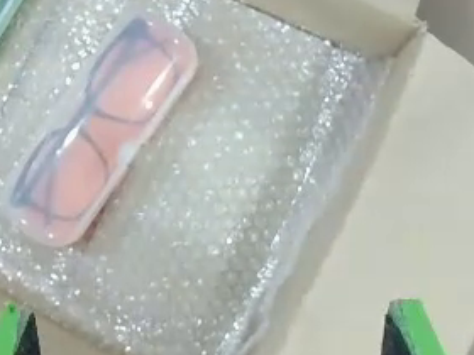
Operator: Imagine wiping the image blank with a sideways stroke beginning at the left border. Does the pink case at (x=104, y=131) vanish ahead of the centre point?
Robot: Yes.
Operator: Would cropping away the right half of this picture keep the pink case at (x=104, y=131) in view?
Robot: Yes.
